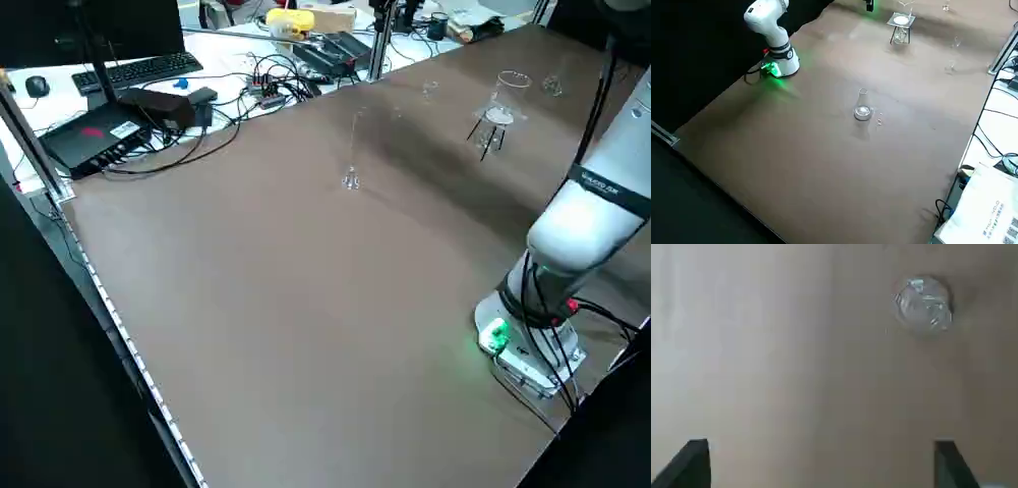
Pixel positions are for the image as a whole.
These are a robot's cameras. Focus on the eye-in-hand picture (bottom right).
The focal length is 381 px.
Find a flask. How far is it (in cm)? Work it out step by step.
Pixel: (923, 303)
Opposite edges: (916, 277), (933, 332)
Span in the image = sqrt((933 - 916)^2 + (332 - 277)^2) = 58 px
Real span: about 9.2 cm
Distance from the camera = focal length * real span / span in the image = 381 * 9.2 / 58 = 60.4 cm
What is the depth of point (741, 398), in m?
0.63
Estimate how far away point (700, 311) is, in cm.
61.8
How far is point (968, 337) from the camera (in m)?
0.60
